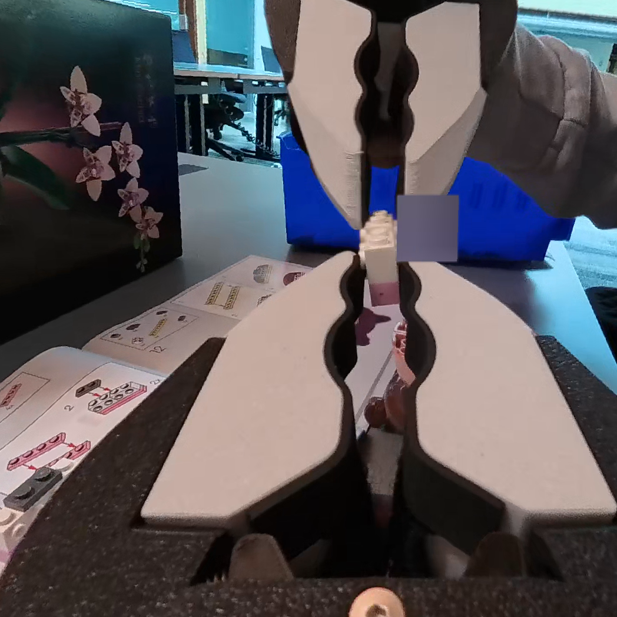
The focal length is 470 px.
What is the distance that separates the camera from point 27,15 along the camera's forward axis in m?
0.267

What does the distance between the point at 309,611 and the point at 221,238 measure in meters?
0.470

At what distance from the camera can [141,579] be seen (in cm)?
6.2

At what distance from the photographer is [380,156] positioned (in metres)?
0.226

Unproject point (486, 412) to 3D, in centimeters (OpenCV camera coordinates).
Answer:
(3.0, 1.7, 7.5)

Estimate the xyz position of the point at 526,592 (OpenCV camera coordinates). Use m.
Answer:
(0.024, 0.031, 0.050)

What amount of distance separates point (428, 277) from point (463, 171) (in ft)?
1.138

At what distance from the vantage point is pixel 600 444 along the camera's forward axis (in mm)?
67

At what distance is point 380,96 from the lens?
0.666 ft

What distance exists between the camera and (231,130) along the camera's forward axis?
478.3 cm

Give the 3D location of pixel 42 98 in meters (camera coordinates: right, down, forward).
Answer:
(-0.144, -0.119, 0.286)

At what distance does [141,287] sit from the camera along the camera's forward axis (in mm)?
386

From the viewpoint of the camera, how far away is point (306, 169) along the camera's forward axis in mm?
435

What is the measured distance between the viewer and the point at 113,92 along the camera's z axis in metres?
0.329
